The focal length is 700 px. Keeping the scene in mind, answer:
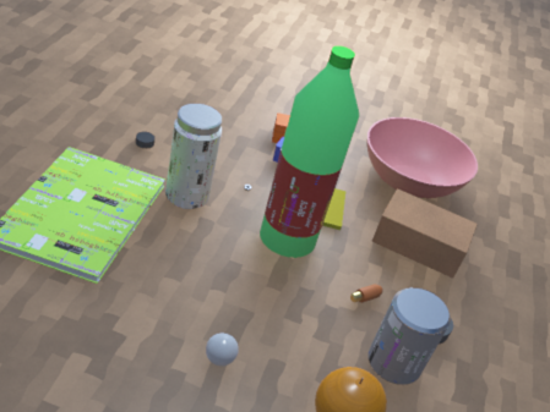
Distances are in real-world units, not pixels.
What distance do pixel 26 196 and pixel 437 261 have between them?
61.1cm

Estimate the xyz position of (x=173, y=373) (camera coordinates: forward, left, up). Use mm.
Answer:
(823, 122, -200)

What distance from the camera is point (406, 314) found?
82.4 cm

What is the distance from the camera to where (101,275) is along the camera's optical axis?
918mm

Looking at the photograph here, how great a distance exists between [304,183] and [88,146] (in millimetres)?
393

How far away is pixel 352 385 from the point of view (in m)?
0.768

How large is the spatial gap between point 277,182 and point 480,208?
0.444m

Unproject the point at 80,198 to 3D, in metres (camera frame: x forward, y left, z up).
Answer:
(1.008, 0.280, 0.010)

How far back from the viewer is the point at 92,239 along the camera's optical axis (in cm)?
95.0

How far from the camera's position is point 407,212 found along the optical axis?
1.079 m

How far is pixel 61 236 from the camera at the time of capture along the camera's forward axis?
0.942 m

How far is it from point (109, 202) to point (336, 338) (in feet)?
1.250

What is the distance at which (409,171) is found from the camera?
1265 millimetres

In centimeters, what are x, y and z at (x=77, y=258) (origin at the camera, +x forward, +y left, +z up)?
(91.7, 25.9, -6.9)

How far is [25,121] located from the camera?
3.758 ft

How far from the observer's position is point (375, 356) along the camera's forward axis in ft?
2.880
